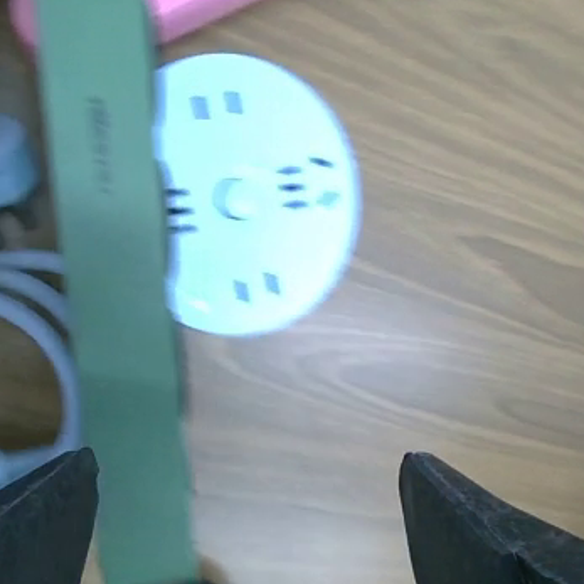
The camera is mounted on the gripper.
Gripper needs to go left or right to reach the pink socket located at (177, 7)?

left

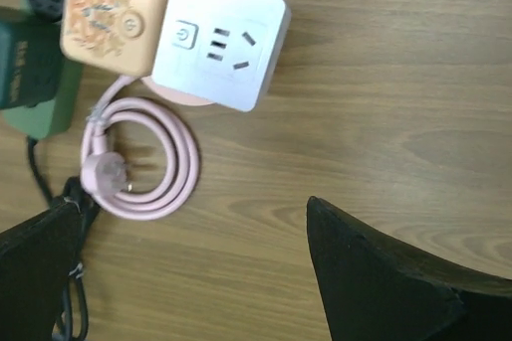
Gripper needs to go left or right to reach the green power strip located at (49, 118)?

left

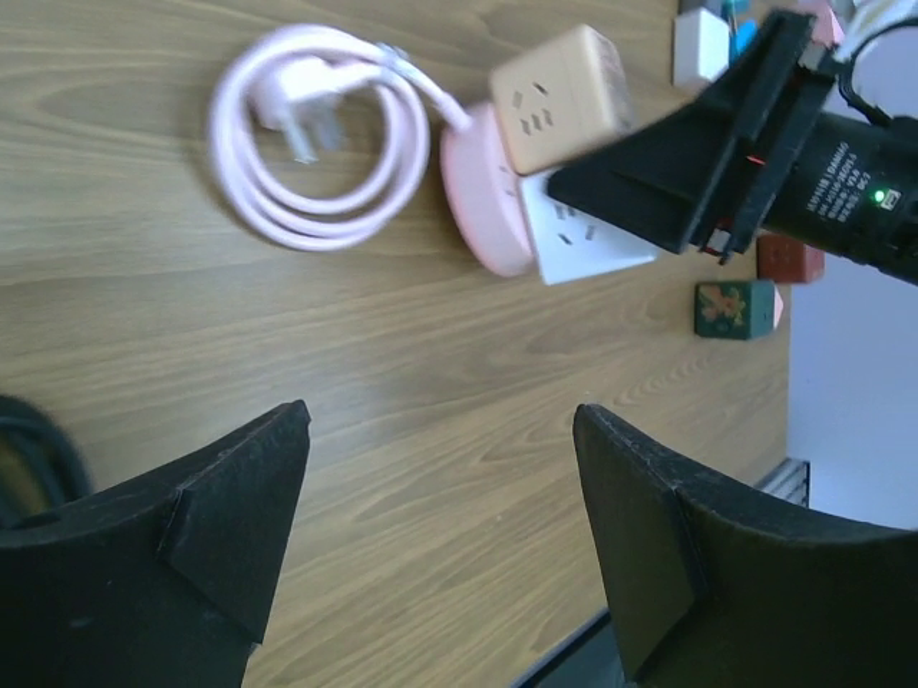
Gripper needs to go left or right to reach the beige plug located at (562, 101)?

right

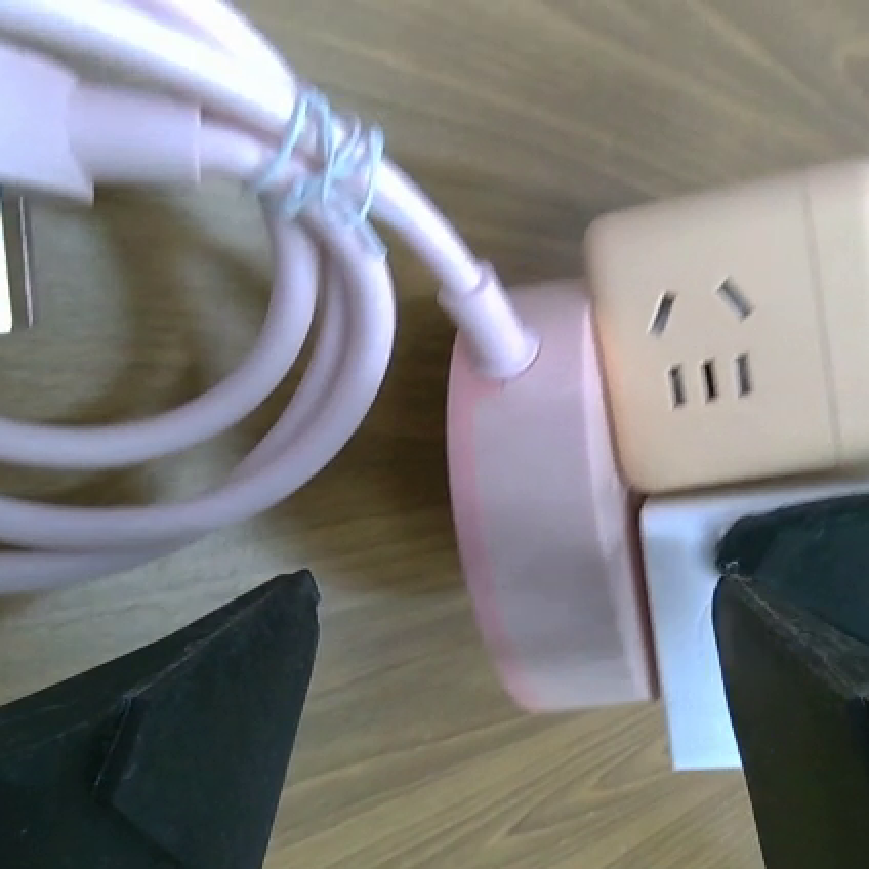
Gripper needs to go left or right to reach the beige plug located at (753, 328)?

right

